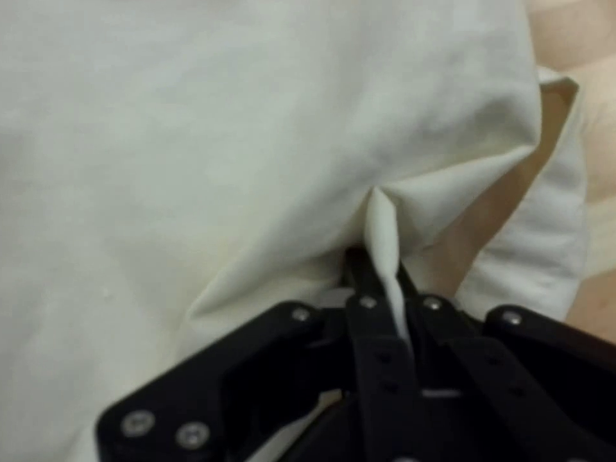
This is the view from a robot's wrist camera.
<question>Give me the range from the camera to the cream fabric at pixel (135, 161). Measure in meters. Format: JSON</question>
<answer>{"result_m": 0.181}</answer>
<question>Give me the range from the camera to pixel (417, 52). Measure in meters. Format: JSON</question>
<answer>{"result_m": 0.182}</answer>
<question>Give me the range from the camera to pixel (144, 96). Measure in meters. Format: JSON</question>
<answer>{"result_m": 0.183}</answer>
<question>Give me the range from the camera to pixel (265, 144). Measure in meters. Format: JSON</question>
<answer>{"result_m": 0.181}</answer>
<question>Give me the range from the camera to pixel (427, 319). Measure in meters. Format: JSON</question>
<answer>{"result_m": 0.122}</answer>
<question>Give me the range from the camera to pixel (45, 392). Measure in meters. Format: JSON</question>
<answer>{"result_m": 0.167}</answer>
